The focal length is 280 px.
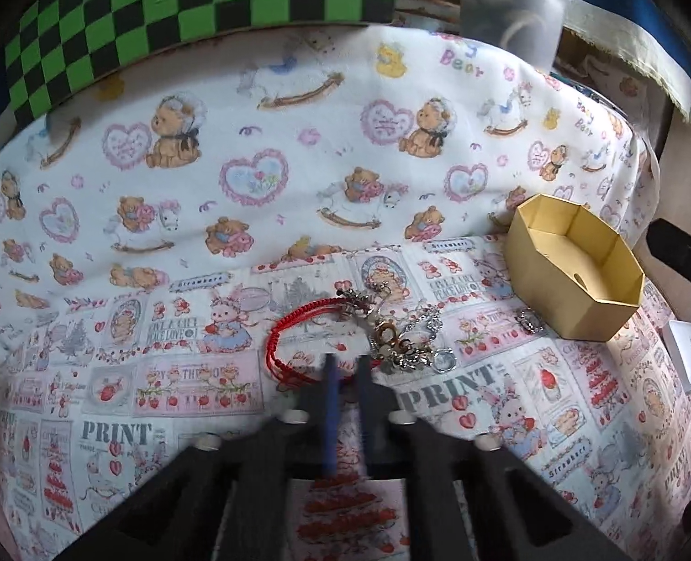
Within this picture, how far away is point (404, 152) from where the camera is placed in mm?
143

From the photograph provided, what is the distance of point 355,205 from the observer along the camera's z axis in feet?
0.540

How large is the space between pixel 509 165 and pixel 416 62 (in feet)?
0.345

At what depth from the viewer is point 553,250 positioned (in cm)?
19.6

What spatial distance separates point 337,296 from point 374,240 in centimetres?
5.1

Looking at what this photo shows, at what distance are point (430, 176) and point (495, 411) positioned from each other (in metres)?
0.139

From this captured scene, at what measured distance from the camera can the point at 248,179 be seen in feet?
0.439

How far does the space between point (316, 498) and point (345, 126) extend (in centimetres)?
17.1

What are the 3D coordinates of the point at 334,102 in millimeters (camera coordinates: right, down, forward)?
(-5, -85, 114)

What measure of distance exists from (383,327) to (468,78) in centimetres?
14.8

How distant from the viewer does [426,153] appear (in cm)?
14.7

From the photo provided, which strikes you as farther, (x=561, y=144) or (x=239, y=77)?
(x=561, y=144)

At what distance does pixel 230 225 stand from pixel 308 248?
52mm

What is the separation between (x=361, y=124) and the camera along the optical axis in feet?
0.415

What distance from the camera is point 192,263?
0.160 meters

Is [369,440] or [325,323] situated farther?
[325,323]

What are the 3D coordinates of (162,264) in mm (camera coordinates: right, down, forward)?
(-118, -11, 154)

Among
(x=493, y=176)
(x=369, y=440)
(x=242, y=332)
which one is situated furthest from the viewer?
(x=493, y=176)

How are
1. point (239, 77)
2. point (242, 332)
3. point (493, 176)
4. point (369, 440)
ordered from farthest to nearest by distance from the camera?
point (493, 176) → point (242, 332) → point (239, 77) → point (369, 440)

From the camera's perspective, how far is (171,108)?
0.091m

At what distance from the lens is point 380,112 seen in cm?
12.3

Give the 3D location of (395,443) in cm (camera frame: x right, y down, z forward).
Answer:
(1.5, 4.7, 7.1)

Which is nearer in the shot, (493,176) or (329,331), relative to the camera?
(329,331)
